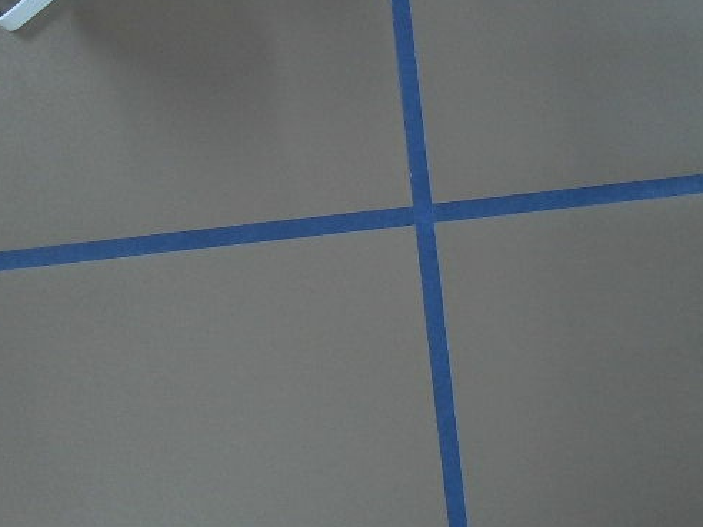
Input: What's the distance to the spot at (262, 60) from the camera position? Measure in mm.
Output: 355
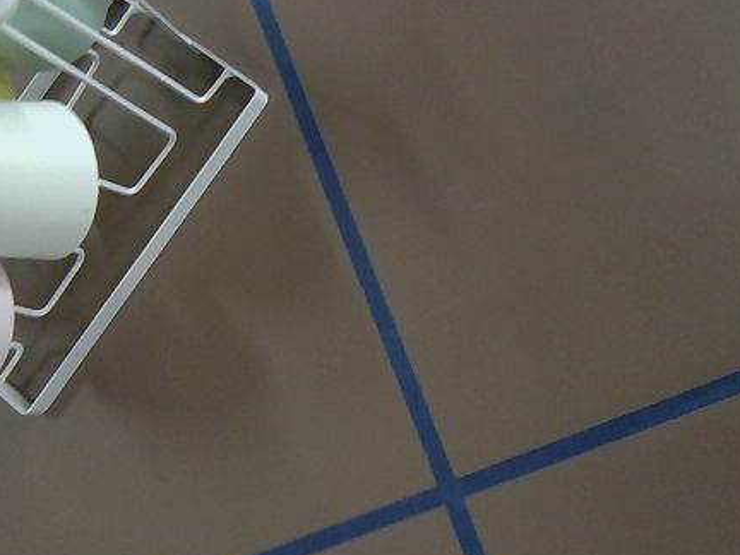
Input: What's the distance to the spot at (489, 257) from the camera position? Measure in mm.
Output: 407
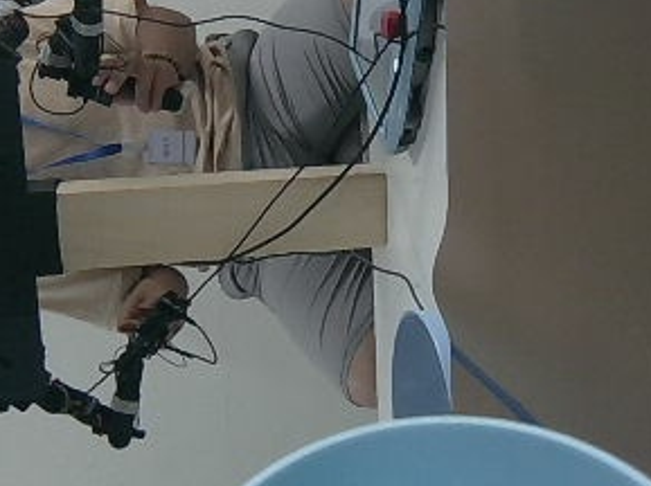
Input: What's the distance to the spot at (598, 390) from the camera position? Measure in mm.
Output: 484
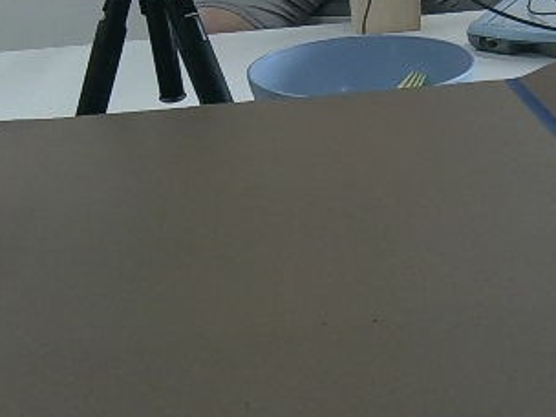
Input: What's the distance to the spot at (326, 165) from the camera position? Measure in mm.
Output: 521
